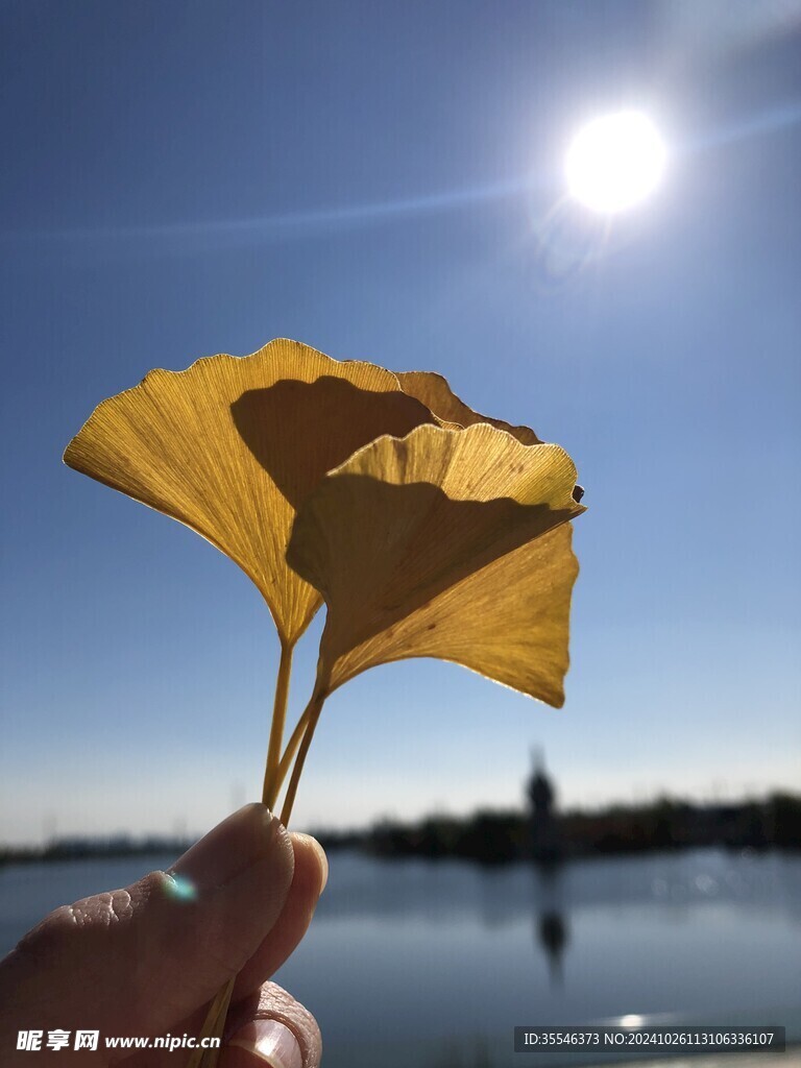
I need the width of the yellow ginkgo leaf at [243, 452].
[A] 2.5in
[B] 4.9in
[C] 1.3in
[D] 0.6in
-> A
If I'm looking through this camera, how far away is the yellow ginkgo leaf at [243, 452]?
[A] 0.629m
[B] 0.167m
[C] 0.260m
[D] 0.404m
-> B
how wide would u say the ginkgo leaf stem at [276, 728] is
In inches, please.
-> 0.1in
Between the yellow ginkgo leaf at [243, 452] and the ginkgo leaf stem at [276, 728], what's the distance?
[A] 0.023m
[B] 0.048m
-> B
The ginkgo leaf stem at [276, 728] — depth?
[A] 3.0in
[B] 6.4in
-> B
